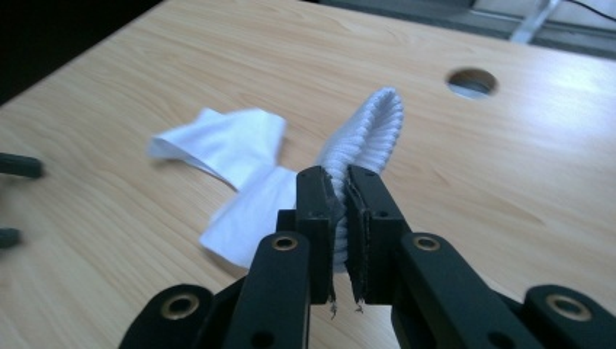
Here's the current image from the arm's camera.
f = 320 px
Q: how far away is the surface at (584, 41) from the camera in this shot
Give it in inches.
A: The depth is 51.3 inches.
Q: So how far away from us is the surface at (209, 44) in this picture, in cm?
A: Depth: 45.5 centimeters.
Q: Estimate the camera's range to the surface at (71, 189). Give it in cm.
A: About 33.8 centimeters.
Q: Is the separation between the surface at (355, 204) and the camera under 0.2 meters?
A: yes
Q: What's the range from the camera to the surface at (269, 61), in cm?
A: It's roughly 40.7 centimeters from the lens.
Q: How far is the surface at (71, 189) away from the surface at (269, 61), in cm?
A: Roughly 27.0 centimeters in a straight line.
